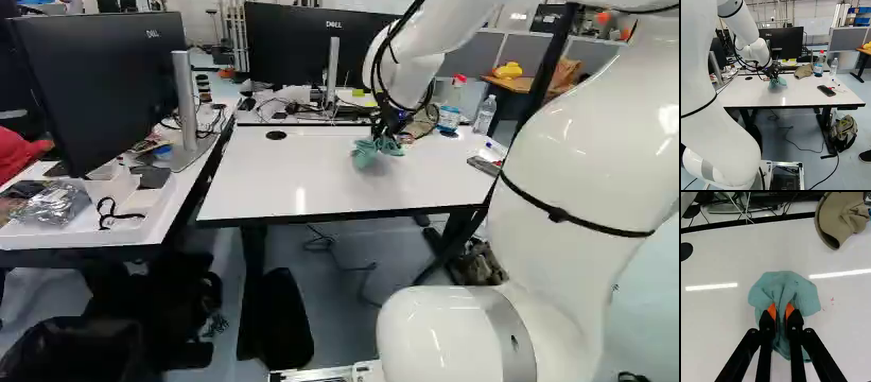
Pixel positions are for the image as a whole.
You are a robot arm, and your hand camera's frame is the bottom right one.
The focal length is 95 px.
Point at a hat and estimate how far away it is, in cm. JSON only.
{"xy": [844, 213], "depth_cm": 36.6}
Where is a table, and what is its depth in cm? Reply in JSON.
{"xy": [701, 330], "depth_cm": 28.0}
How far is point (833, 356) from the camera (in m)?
0.263
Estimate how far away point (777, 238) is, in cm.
37.5
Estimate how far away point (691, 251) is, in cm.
35.3
